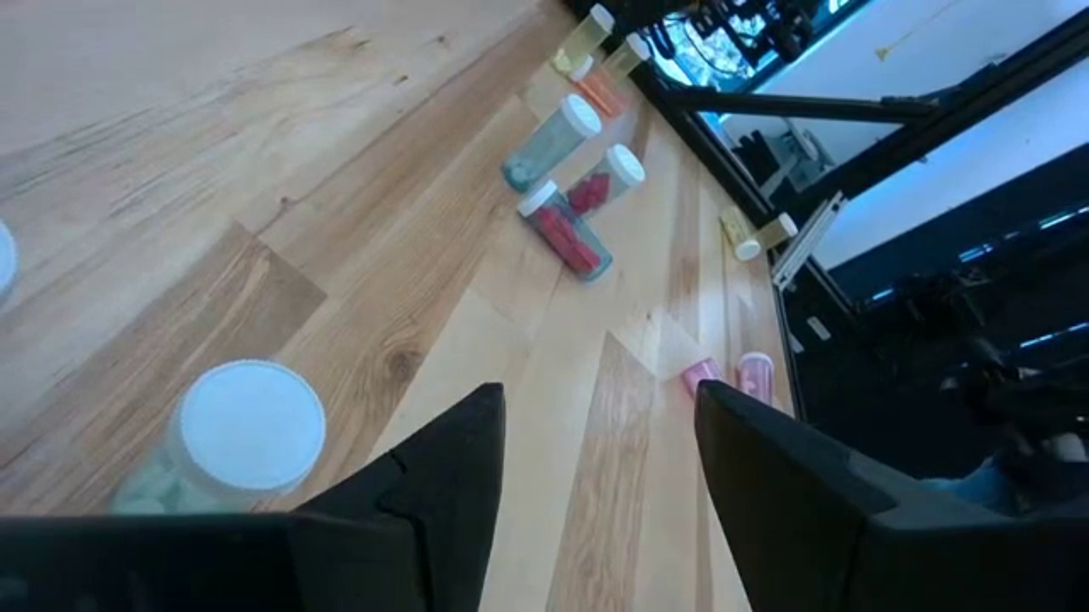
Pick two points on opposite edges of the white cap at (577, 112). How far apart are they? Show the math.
Actual size ≈ 2.5 cm
Endpoints: (564, 99), (596, 131)
Size in the image = √((596 − 564)² + (131 − 99)²) = 45 px
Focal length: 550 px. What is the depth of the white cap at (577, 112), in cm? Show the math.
Distance from the camera = focal length × actual size / size in the image = 550 × 2.5 / 45 = 30.6 cm
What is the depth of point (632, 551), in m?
0.254
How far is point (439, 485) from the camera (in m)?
0.066
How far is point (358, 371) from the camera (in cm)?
19.8
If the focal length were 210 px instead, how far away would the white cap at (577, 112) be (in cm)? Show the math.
Distance from the camera = focal length × actual size / size in the image = 210 × 2.5 / 45 = 11.7 cm
